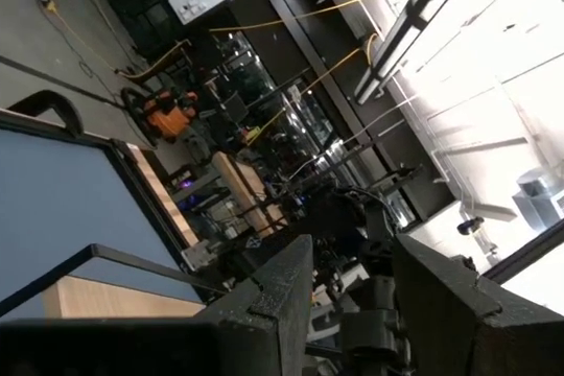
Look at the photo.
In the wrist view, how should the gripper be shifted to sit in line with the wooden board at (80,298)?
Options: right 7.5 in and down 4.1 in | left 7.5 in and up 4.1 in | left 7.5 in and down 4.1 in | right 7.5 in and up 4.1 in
left 7.5 in and down 4.1 in
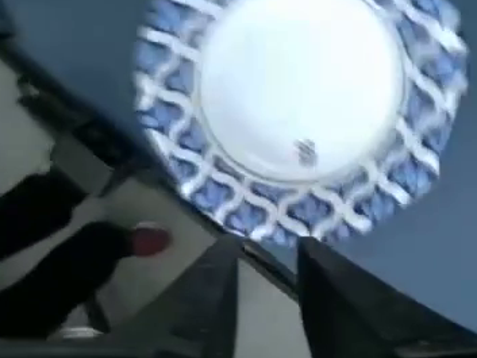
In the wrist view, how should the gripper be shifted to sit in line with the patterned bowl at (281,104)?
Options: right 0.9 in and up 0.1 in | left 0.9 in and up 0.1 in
right 0.9 in and up 0.1 in
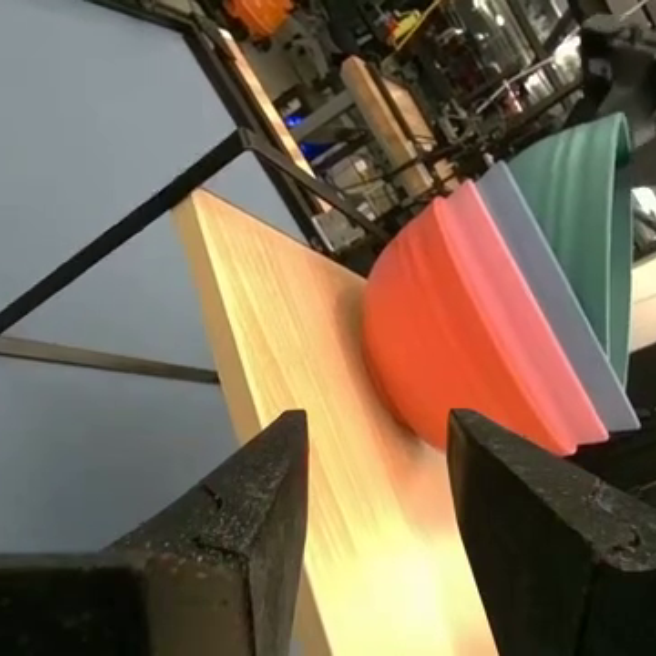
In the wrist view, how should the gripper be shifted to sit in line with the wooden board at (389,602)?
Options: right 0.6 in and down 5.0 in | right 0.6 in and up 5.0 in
right 0.6 in and down 5.0 in
